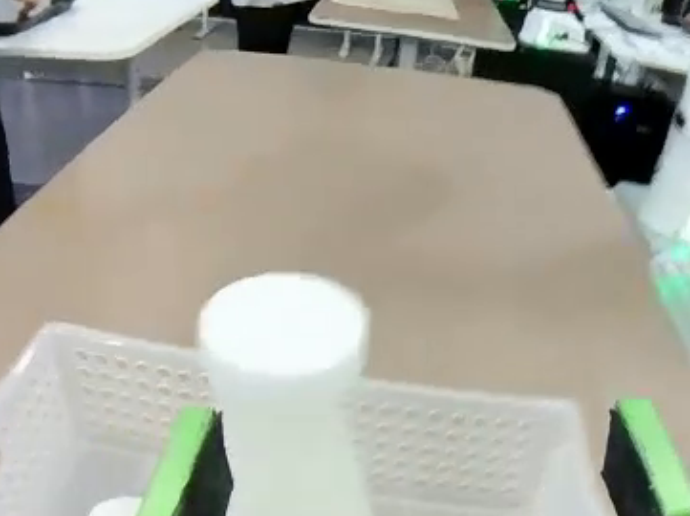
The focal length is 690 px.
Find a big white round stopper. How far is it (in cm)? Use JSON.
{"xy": [276, 331], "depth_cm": 19.8}
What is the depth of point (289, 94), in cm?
93.3
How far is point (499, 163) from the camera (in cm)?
81.6
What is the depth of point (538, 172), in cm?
80.1
